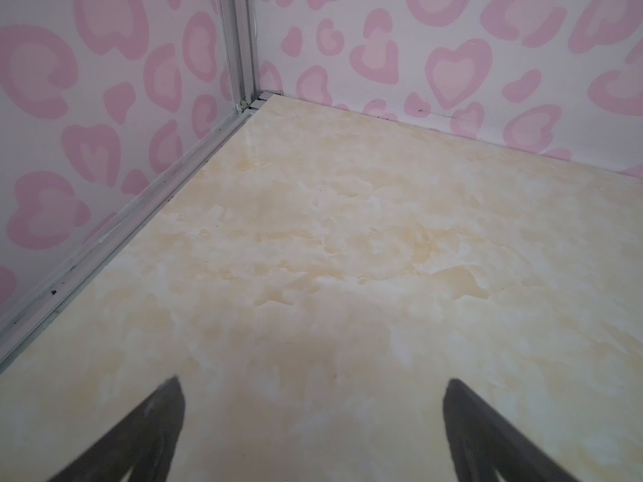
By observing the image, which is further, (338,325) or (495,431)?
(338,325)

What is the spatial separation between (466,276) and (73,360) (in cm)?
27.9

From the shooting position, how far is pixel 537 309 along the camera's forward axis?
0.209m

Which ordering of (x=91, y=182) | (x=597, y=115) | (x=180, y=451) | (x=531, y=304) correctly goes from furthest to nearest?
(x=597, y=115), (x=91, y=182), (x=531, y=304), (x=180, y=451)

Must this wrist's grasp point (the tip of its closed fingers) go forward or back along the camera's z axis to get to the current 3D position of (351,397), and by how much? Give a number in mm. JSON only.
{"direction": "forward", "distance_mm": 67}

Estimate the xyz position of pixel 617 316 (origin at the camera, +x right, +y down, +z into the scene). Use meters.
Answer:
(0.222, 0.053, 0.211)

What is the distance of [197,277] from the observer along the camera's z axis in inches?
7.97

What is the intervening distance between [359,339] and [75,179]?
307 mm

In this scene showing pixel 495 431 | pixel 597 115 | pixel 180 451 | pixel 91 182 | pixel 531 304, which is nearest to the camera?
pixel 495 431

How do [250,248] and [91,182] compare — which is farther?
[91,182]

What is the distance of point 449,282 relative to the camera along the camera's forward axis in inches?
8.55

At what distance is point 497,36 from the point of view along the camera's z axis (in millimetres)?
315

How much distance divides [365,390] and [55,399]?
0.179 meters

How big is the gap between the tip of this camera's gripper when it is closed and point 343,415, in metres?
0.076

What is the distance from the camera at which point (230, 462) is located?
13.8 cm

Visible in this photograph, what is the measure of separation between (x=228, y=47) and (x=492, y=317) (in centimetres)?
44.3

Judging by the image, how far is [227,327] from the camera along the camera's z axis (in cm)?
18.1

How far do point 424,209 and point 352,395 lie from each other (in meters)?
0.176

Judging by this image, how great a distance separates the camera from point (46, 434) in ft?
0.451

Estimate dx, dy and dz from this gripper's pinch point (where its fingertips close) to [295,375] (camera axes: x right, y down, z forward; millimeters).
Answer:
(-13, 28, 71)

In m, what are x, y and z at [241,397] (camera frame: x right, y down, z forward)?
(-0.047, 0.086, 0.157)

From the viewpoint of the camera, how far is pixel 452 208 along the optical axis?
271mm

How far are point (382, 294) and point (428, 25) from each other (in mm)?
316

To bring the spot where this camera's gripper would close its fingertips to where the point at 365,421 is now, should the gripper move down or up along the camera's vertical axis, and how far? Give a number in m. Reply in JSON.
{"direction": "down", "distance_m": 0.046}

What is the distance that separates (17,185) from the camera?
21.9 cm

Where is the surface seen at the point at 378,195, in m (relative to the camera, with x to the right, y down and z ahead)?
(0.057, -0.044, 0.276)

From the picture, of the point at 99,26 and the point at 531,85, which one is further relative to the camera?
the point at 531,85
